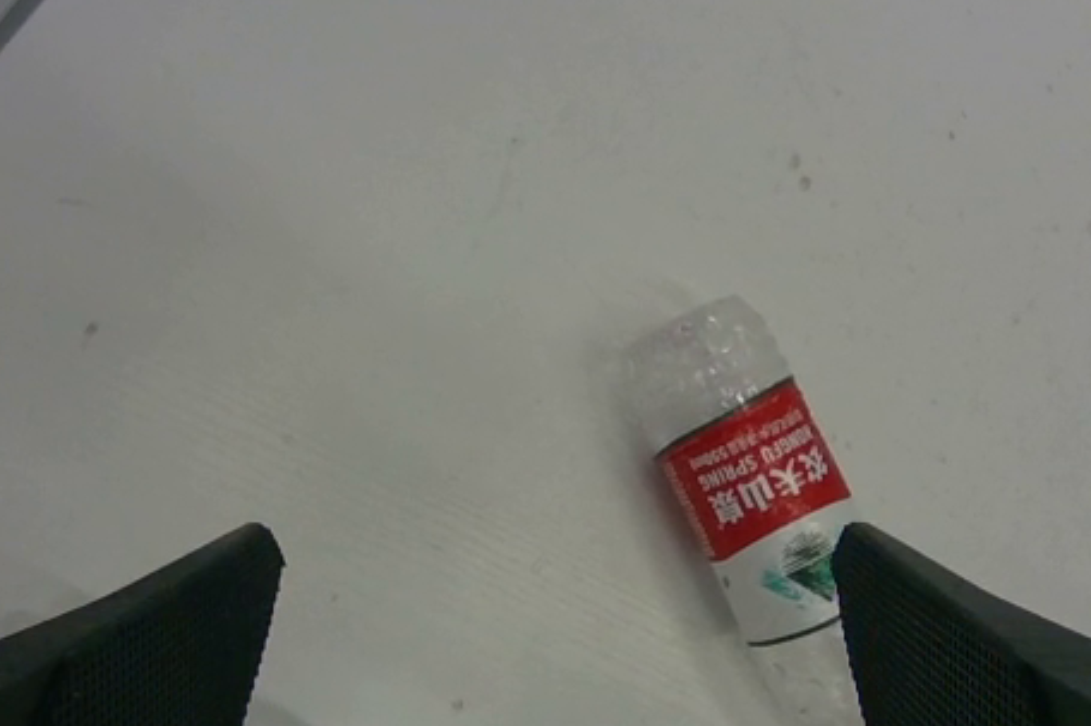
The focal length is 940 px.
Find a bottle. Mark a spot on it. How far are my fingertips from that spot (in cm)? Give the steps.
Where the fingertips would meet: pixel (544, 588), depth ≈ 14.8 cm
Bottle: pixel (742, 451), depth ≈ 34.4 cm
Forward = object depth − fingertip depth = 34.4 − 14.8 = 19.6 cm
Right of the fingertips ≈ 6.2 cm
Down from the fingertips ≈ -1.8 cm
Straight-line distance = √(forward² + right² + down²) = √(19.6² + 6.2² + (-1.8)²) = 20.6 cm
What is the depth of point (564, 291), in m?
0.394
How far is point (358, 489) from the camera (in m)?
0.353
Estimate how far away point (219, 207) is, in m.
0.355
